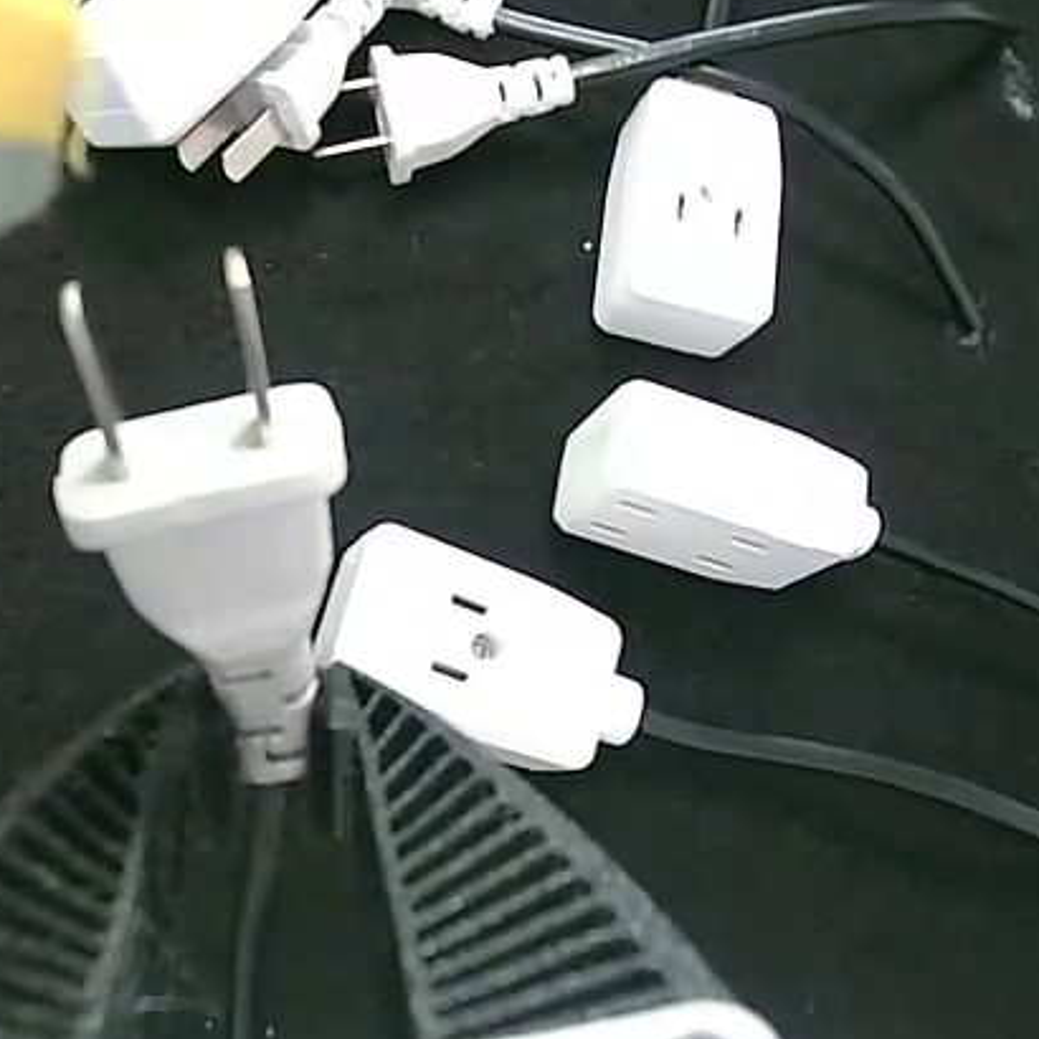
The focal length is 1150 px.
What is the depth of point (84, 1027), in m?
0.087
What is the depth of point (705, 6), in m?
0.249
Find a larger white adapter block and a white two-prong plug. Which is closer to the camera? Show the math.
Larger white adapter block: at (698, 176), depth ≈ 21.9 cm
White two-prong plug: at (201, 497), depth ≈ 10.0 cm
Depths: 10.0 < 21.9
Answer: white two-prong plug
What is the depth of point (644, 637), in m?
0.215
